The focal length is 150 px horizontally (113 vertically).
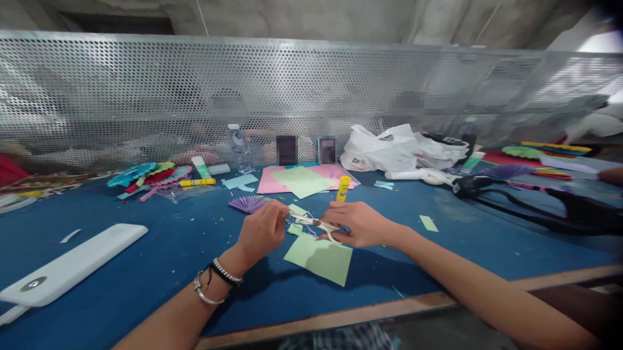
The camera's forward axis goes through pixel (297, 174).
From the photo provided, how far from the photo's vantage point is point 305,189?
47.4cm

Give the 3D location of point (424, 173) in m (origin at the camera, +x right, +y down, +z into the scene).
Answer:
(0.439, -0.006, 0.529)

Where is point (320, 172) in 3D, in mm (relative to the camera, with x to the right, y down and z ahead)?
(87, -11, 589)

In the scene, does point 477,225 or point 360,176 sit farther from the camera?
point 360,176

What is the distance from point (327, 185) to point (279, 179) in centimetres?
16.8

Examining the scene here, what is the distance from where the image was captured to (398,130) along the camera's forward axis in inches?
19.31

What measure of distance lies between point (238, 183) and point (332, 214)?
1.253 feet

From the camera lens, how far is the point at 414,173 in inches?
20.91

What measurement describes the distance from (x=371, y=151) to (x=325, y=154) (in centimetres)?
18.2

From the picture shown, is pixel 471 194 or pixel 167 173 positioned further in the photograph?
pixel 167 173

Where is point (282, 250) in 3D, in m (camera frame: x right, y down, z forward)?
(-0.030, 0.188, 0.283)

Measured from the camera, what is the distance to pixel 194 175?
0.57 metres

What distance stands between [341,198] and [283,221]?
0.23 metres

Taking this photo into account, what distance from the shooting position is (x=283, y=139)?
59.4 cm

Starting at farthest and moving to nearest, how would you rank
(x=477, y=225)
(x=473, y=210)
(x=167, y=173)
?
(x=167, y=173) → (x=473, y=210) → (x=477, y=225)

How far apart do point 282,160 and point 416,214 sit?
49.7cm

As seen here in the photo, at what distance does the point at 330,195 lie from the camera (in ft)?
1.47

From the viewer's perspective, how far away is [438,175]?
1.769 feet

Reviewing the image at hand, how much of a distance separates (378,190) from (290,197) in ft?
0.91

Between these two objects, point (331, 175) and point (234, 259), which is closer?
point (234, 259)

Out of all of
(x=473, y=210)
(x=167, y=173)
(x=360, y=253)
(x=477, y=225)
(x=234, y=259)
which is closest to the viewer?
(x=234, y=259)

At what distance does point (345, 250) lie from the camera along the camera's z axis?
11.24 inches

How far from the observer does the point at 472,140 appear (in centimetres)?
62.1
